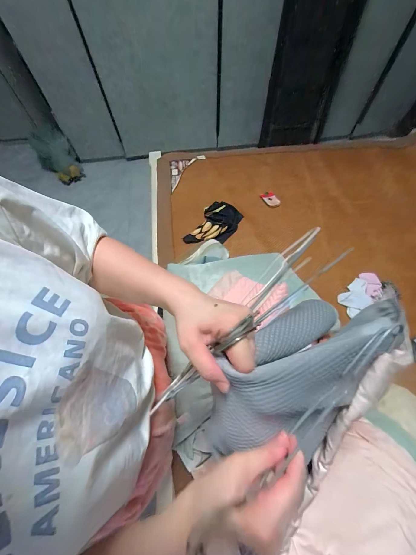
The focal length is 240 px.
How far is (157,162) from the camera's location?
1286mm

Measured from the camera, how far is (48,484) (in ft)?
0.598

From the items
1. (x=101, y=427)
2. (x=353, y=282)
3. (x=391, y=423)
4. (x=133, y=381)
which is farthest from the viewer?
(x=353, y=282)

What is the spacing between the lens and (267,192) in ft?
3.726

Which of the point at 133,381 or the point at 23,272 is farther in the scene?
the point at 133,381

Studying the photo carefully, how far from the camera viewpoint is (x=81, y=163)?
2.028 metres

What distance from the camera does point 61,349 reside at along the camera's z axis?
0.213 meters

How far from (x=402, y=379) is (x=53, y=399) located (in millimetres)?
1147

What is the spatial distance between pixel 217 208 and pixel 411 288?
2.741 ft

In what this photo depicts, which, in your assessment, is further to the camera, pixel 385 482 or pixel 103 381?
pixel 385 482

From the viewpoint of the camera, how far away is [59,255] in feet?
0.967

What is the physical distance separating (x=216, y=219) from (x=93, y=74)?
5.187ft

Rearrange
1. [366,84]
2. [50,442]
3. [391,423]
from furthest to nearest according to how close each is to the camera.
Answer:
[366,84] → [391,423] → [50,442]

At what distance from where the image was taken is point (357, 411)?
0.897 ft

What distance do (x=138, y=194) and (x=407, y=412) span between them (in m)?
1.895

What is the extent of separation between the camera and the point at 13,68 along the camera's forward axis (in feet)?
5.028

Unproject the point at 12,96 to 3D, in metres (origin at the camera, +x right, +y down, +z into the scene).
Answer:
(-1.298, -1.203, 1.573)

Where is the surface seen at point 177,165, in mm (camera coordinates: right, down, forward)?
(-160, -597, 1258)

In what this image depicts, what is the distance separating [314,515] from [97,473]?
52.8cm

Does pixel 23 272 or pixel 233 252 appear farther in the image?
pixel 233 252

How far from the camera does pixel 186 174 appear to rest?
123.0 centimetres

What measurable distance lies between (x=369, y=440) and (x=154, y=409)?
55.4cm

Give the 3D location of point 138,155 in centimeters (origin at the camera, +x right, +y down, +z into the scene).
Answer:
(-58.5, -102.9, 200.5)
